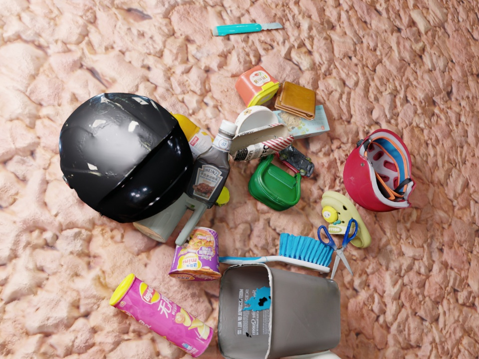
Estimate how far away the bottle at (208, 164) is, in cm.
100.6
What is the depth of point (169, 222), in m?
0.918
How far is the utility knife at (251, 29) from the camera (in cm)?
122.1
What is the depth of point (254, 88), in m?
1.121
